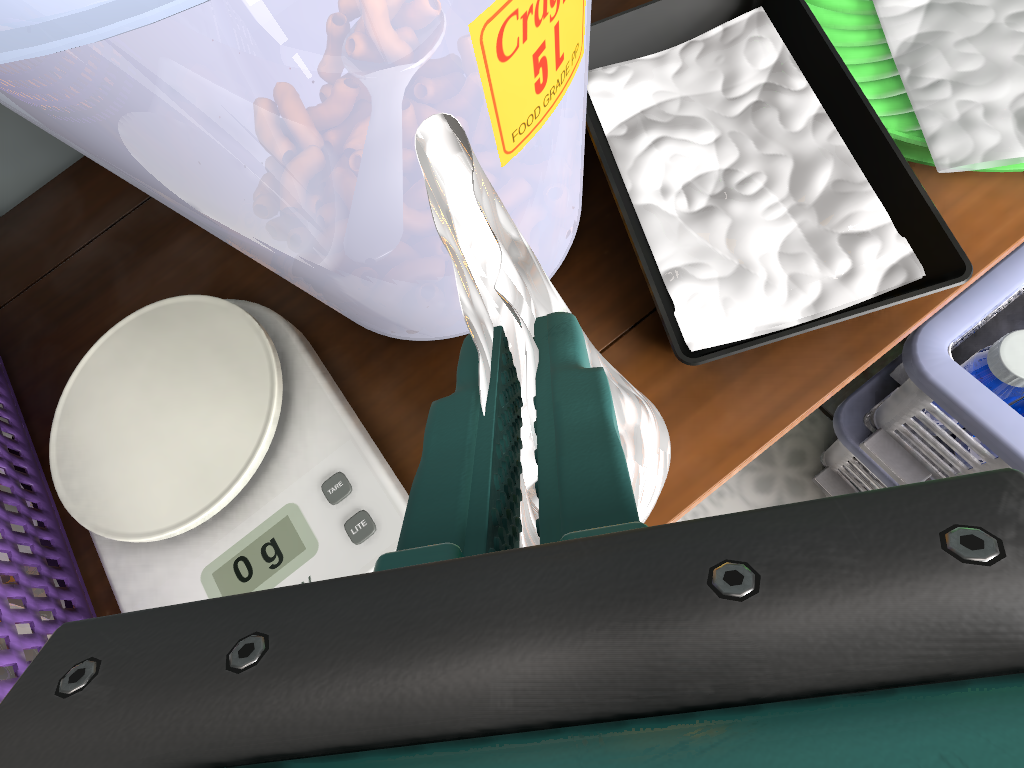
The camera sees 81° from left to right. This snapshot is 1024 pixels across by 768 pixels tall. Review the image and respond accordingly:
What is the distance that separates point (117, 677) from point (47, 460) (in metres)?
0.35

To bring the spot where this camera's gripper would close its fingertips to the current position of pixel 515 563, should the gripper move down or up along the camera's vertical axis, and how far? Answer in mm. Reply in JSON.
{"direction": "down", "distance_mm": 27}

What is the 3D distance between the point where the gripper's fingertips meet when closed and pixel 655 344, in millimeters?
154

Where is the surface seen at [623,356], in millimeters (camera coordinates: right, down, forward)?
(54, -13, 293)

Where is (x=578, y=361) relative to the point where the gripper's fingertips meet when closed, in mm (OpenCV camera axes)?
(10, 3, -27)

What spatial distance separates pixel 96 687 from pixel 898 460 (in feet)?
1.80

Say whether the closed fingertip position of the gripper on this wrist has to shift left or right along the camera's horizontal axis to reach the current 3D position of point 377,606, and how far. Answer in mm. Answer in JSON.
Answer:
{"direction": "left", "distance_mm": 18}

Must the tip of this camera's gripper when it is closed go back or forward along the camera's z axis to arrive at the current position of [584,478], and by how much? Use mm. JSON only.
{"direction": "back", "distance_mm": 60}

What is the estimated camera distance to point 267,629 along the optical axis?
6.6cm

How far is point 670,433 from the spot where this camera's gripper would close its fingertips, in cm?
14.4

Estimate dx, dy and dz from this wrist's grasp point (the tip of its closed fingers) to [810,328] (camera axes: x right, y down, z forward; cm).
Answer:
(11.4, -1.5, 8.6)

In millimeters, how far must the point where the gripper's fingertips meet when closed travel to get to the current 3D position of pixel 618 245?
180

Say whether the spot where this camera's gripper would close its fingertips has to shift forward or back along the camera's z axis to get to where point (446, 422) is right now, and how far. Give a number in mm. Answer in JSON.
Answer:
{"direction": "back", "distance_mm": 37}

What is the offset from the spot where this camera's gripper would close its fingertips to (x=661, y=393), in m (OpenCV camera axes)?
(0.066, 0.012, 0.130)

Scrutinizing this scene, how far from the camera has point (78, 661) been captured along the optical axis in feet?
0.23

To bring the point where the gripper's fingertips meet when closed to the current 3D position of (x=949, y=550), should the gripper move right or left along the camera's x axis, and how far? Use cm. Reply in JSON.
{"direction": "right", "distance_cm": 3.5}

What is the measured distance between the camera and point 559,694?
0.05 m

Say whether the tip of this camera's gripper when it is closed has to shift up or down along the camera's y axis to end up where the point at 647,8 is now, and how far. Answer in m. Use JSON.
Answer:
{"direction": "up", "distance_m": 0.186}

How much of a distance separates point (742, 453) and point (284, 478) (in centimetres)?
20.9

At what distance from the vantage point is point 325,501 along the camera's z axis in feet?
0.90
